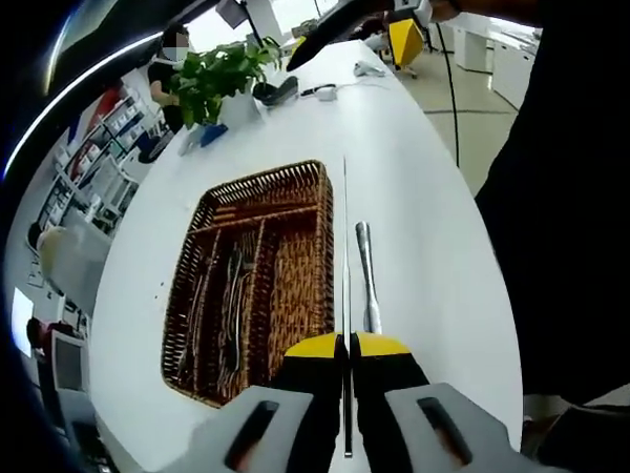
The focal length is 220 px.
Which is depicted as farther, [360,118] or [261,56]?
[261,56]

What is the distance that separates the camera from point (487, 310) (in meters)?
0.188

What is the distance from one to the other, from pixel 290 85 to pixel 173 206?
1.692 ft

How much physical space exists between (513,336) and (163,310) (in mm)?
572

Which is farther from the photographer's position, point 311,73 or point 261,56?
point 311,73

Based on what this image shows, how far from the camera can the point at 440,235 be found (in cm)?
25.7

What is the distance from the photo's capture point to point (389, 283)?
25.0cm

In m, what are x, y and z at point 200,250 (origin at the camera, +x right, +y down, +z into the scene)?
(-0.214, 0.025, 0.370)

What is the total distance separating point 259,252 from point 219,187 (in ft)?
0.640

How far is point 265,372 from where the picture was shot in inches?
9.06

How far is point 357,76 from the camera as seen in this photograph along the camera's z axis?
25.19 inches

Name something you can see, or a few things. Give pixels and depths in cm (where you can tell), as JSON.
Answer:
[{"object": "white table", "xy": [422, 191], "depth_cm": 30.1}, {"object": "wicker cutlery tray", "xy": [256, 281], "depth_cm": 26.5}, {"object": "knife", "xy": [345, 254]}, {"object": "potted green plant", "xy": [221, 76], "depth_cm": 46.0}]

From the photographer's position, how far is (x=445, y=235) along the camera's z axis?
0.834 ft

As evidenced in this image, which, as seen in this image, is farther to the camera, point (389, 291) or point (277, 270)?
point (277, 270)

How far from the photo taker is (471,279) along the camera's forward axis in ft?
0.702

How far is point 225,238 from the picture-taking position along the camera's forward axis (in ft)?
1.108

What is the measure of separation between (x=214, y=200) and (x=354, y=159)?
0.933ft

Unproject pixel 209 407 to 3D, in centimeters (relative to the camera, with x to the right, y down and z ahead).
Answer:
(-16.6, 25.0, 22.6)
